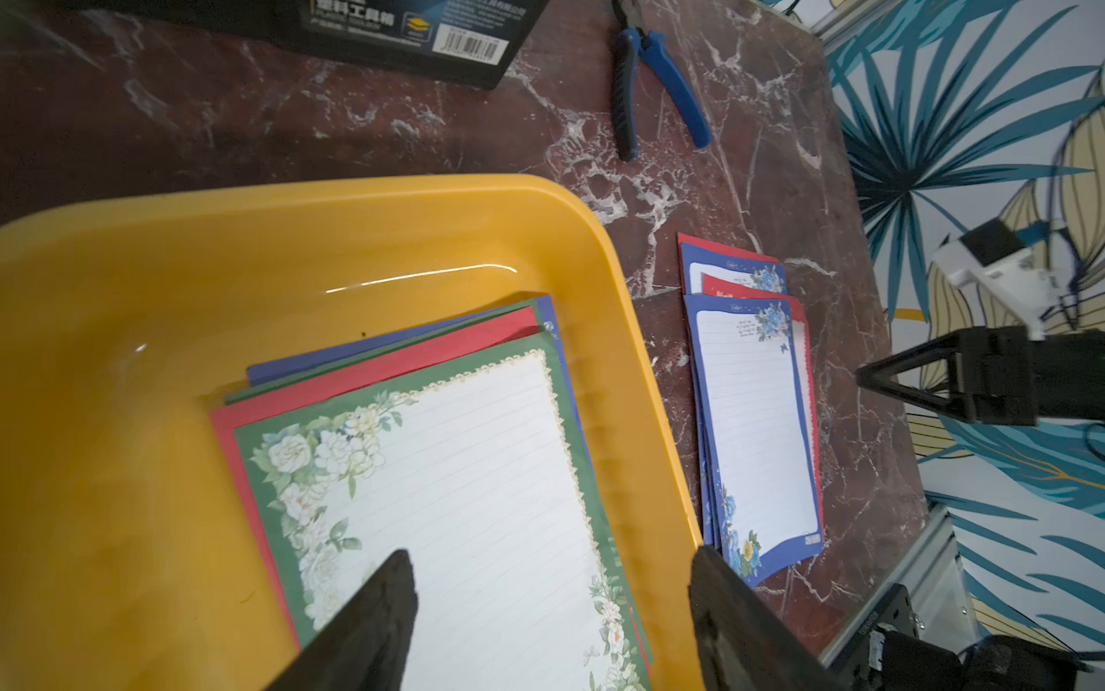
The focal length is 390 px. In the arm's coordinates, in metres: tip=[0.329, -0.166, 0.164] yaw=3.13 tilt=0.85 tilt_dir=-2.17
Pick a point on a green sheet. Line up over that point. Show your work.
Green sheet: pixel (478, 478)
Going straight down, the gripper lands at: (416, 489)
Gap right in the picture ≈ 0.035 m
Gap up in the picture ≈ 0.003 m
Picture right, in the arm's axes = (cos(yaw), sin(yaw)) = (cos(3.13), sin(3.13)) = (-1.000, 0.012)
Picture up, in the arm's axes = (-sin(yaw), cos(yaw)) = (-0.012, -1.000)
Move = gap right × picture right + gap up × picture up = 0.035 × (-1.000, 0.012) + 0.003 × (-0.012, -1.000) = (-0.035, -0.003) m
Goal = tip + move = (0.329, -0.166) + (-0.035, -0.003) = (0.294, -0.169) m
Distance to move = √((-0.035)² + (-0.003)²) = 0.035 m
Lined up already (within 0.02 m)? 0.035 ≥ 0.02, so no
